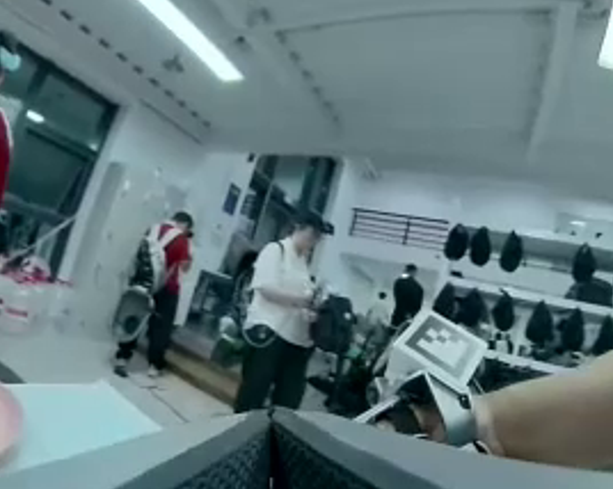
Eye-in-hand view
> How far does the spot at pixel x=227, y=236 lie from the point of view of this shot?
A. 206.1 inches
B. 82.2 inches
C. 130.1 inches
A
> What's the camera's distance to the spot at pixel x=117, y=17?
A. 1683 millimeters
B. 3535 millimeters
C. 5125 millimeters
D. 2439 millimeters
D
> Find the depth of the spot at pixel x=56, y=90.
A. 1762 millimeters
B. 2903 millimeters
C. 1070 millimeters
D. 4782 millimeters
B
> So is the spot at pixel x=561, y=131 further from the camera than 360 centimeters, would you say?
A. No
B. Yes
A
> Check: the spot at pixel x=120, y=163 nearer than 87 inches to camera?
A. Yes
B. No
B
